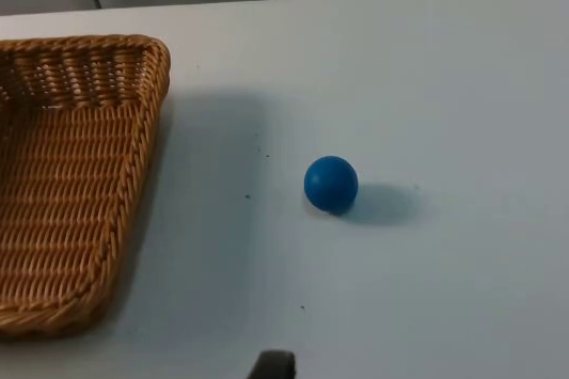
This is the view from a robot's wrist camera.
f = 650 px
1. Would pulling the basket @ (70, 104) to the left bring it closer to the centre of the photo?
no
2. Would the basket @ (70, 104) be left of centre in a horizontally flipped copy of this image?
no
